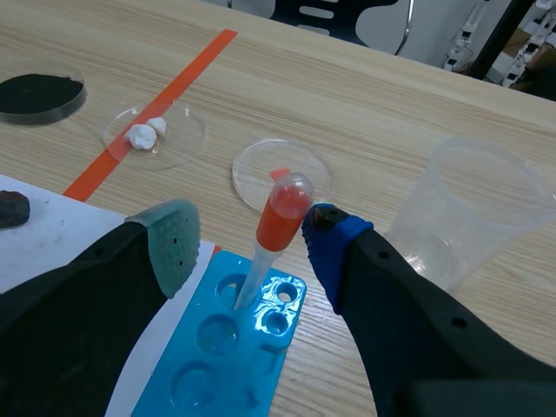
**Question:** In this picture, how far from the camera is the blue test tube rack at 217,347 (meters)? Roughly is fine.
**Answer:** about 0.15 meters

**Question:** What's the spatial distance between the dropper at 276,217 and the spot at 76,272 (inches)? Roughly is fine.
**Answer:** about 2 inches

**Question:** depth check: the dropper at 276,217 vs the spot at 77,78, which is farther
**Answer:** the spot at 77,78

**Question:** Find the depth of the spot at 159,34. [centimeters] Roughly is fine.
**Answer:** about 43 centimeters

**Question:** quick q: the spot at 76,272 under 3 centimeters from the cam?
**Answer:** no

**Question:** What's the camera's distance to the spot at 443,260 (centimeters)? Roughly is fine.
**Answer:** about 23 centimeters

